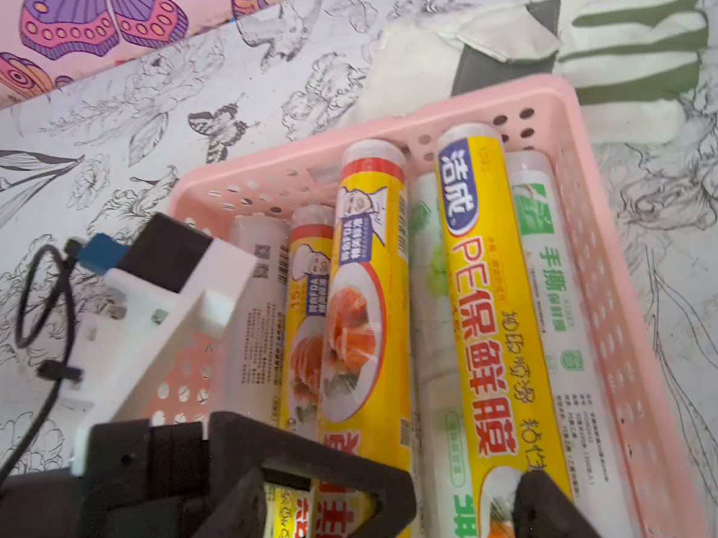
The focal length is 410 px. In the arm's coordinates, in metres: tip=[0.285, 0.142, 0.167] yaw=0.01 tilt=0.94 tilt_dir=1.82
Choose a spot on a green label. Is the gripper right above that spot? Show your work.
Green label: pixel (530, 200)
Spot straight below the gripper: (466, 484)
Error right in the picture ≈ 0.045 m
Error up in the picture ≈ 0.136 m
Picture right, in the arm's axes = (cos(yaw), sin(yaw)) = (cos(0.01), sin(0.01)) = (1.000, 0.010)
Picture up, in the arm's axes = (-sin(yaw), cos(yaw)) = (-0.010, 1.000)
Move = error right × picture right + error up × picture up = 0.045 × (1.000, 0.010) + 0.136 × (-0.010, 1.000) = (0.044, 0.136) m
Goal = tip + move = (0.285, 0.142) + (0.044, 0.136) = (0.329, 0.278) m
Distance to move = √(0.044² + 0.136²) = 0.143 m
Lined up (within 0.02 m)? 0.143 ≥ 0.02, so no
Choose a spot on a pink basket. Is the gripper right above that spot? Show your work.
Pink basket: pixel (287, 177)
Spot straight below the gripper: (466, 484)
Error right in the picture ≈ -0.104 m
Error up in the picture ≈ 0.168 m
Picture right, in the arm's axes = (cos(yaw), sin(yaw)) = (cos(0.01), sin(0.01)) = (1.000, 0.010)
Picture up, in the arm's axes = (-sin(yaw), cos(yaw)) = (-0.010, 1.000)
Move = error right × picture right + error up × picture up = -0.104 × (1.000, 0.010) + 0.168 × (-0.010, 1.000) = (-0.106, 0.167) m
Goal = tip + move = (0.285, 0.142) + (-0.106, 0.167) = (0.179, 0.309) m
Distance to move = √((-0.106)² + 0.167²) = 0.198 m
Lined up (within 0.02 m)? 0.198 ≥ 0.02, so no
